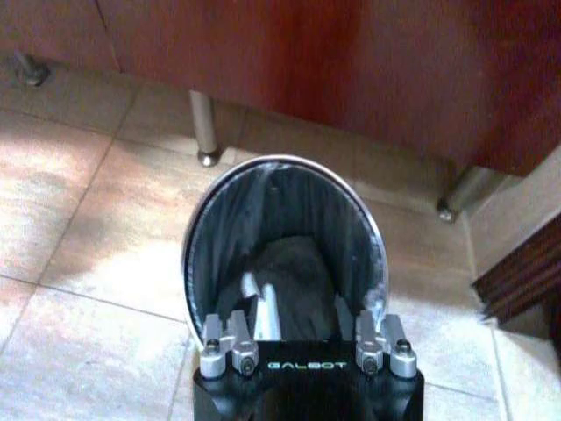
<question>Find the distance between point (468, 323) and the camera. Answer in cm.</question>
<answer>58.3 cm</answer>
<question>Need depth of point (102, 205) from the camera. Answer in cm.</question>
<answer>61.8 cm</answer>
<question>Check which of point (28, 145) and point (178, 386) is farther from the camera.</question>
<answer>Point (28, 145)</answer>
